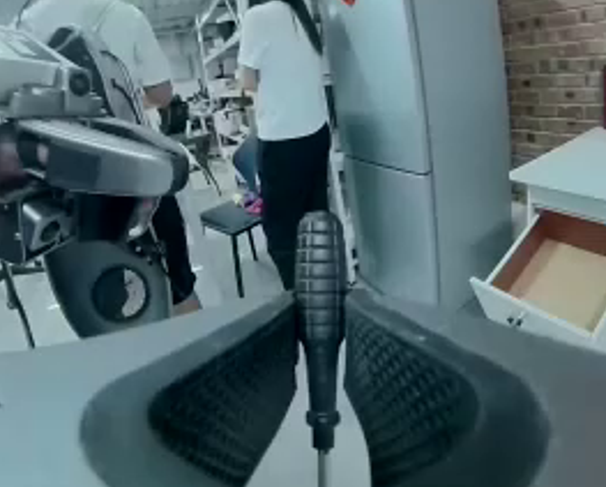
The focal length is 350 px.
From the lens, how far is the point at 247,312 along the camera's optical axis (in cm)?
11.1

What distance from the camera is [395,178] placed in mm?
1249

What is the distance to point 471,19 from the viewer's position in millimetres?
975

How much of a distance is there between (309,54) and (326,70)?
25.0 cm

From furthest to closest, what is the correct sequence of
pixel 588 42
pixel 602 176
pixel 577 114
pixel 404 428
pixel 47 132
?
pixel 577 114
pixel 588 42
pixel 602 176
pixel 47 132
pixel 404 428

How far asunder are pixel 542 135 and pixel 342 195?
924 mm

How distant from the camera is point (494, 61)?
3.584ft

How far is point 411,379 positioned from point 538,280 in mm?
960

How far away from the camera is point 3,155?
198 millimetres

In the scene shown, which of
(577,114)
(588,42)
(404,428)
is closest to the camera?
(404,428)

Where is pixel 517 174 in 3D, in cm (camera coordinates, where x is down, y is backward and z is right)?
(-14.8, -81.0, 55.6)

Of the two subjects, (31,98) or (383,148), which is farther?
(383,148)

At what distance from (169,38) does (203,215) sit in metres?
3.056

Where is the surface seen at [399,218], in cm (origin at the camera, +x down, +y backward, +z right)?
(-8.6, -132.1, 36.7)

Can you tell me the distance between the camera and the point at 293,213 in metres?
1.386

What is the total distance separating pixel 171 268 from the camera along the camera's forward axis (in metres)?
1.075

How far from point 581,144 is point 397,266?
0.838 meters

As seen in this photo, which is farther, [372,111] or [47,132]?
[372,111]

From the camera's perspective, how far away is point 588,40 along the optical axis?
2.777 feet

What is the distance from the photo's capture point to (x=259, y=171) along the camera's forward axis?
1.342 metres

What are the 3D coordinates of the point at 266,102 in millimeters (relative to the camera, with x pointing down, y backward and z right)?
(-490, -1169, -138)

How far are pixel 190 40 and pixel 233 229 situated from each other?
3193 millimetres

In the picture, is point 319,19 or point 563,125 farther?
point 319,19
